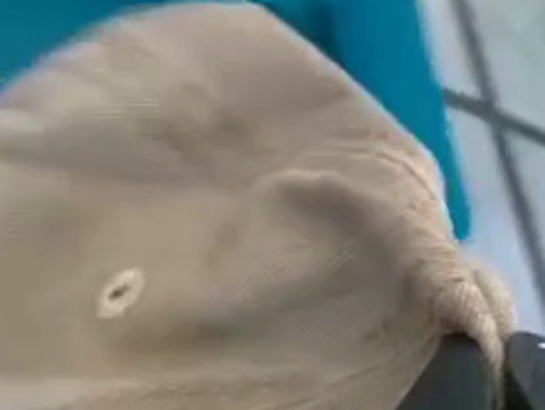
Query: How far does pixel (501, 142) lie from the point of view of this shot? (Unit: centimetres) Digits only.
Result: 214
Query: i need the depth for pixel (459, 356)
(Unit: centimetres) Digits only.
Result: 9
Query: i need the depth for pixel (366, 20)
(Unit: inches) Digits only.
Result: 14
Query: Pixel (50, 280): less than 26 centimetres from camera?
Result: Yes
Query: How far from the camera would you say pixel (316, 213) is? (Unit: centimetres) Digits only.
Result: 12
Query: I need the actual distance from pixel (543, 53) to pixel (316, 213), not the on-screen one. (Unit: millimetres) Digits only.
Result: 2642
